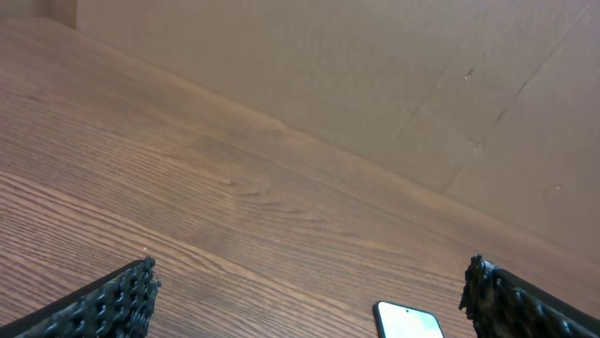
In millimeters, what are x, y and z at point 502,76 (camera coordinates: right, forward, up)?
(359, 539, 166)

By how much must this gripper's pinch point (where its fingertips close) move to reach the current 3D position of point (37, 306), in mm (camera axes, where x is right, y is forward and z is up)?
(-177, 109, -59)

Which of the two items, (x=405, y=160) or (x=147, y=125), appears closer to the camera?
(x=147, y=125)

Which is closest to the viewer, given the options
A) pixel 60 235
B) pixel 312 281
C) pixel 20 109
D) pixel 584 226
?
pixel 60 235

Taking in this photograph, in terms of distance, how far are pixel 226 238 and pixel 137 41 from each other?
1.611 feet

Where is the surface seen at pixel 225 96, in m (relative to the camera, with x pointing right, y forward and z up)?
(-0.154, 0.618, 0.149)

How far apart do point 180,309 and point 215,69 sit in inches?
18.87

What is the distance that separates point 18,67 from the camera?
42.1 centimetres

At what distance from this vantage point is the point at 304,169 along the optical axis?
0.503 metres

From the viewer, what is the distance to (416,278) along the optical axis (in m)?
0.387

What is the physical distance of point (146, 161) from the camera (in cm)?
36.6

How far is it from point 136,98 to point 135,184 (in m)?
0.212

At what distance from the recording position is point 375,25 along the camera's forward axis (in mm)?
531

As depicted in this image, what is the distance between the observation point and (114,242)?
10.40 inches

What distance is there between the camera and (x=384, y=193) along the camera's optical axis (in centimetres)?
54.3

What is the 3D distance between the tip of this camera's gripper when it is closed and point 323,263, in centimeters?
26.0

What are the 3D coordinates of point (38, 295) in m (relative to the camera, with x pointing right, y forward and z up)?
(-0.182, 0.210, -0.087)

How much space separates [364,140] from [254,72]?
25.7 cm

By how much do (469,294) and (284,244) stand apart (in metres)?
0.264

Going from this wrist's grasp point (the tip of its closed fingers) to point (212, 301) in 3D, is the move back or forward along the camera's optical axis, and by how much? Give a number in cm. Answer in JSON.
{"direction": "forward", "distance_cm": 16.0}

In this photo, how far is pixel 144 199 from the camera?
1.040ft

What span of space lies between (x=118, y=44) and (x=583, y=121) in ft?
2.950

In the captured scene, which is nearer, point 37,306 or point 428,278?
point 37,306

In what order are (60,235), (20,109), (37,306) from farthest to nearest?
(20,109), (60,235), (37,306)

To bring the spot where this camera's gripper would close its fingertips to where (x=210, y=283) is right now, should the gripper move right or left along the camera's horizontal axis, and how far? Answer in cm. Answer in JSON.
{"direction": "left", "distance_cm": 7.9}

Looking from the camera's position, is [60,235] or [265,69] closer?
[60,235]

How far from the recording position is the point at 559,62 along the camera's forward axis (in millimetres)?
518
